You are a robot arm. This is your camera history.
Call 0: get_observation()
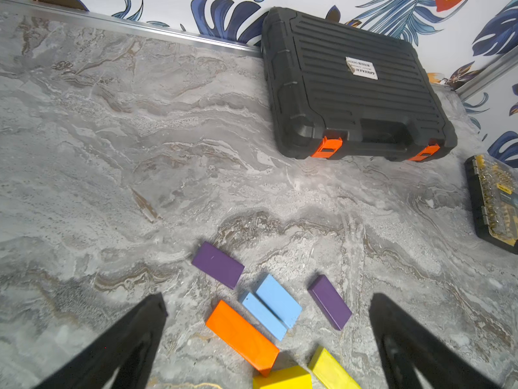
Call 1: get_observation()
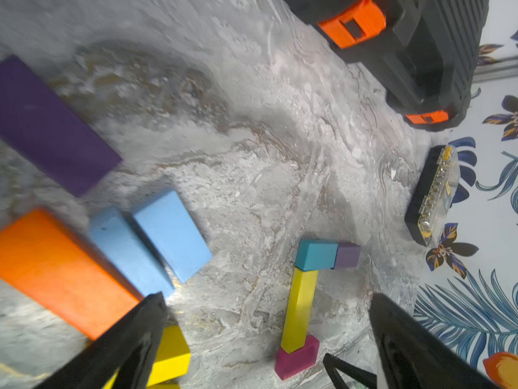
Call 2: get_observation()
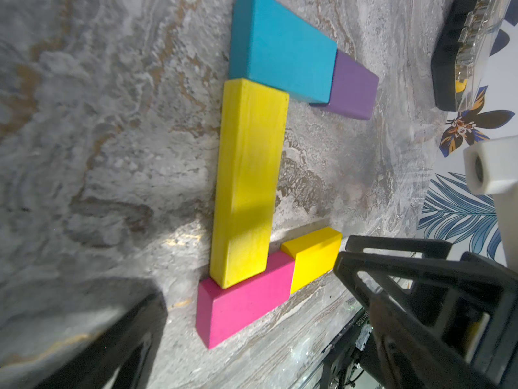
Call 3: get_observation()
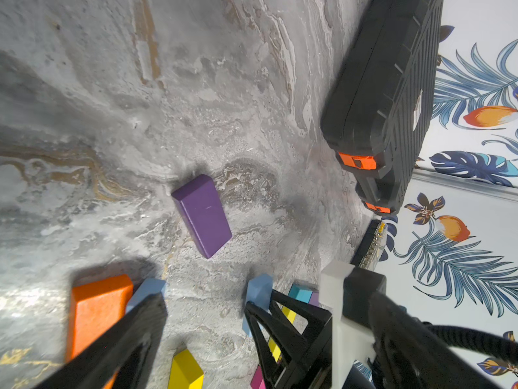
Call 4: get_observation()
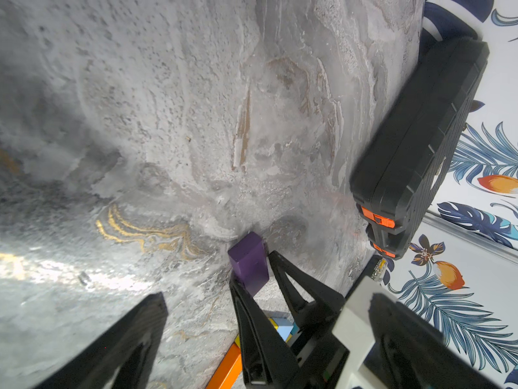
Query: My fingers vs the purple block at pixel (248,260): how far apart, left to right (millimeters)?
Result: Left: 16 mm
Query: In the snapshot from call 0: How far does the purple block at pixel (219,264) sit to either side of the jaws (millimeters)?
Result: Left: 59 mm
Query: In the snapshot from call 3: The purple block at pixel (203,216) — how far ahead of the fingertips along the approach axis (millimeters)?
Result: Around 76 mm
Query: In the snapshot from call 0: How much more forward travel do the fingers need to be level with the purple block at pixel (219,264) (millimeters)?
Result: Around 135 mm
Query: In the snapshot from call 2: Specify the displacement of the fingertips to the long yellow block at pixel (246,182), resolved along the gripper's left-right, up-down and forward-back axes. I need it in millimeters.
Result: Left: 9 mm, then up: 45 mm, then forward: 25 mm
